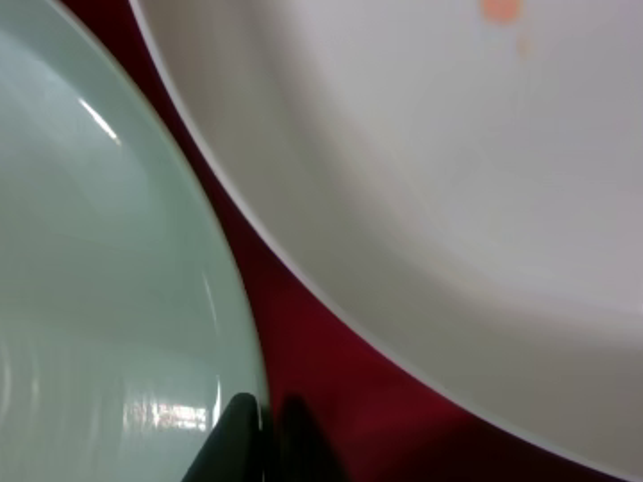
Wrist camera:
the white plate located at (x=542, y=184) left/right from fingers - right: 4 cm
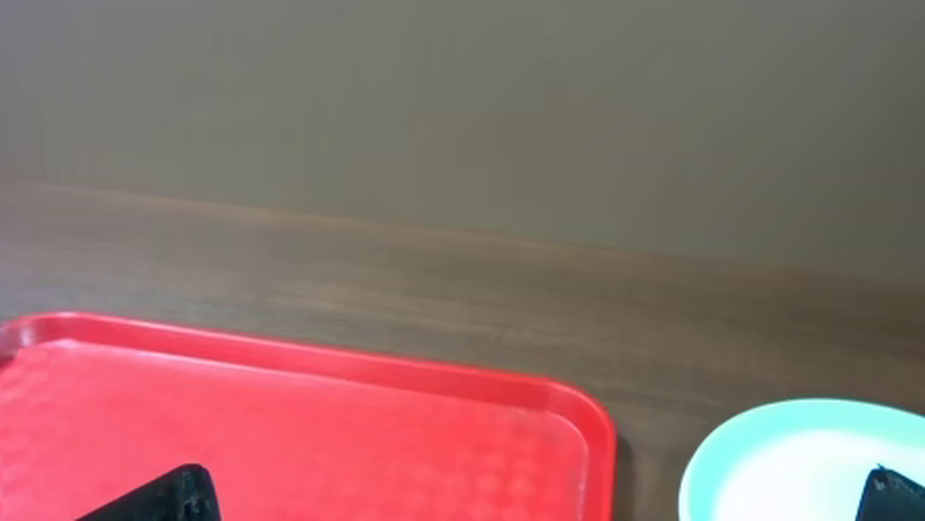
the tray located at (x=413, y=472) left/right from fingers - left: 7 cm
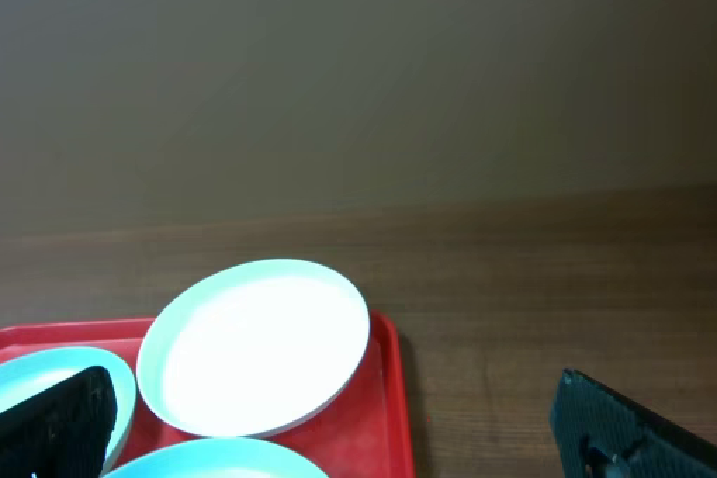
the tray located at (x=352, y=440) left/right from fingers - right: 1 cm
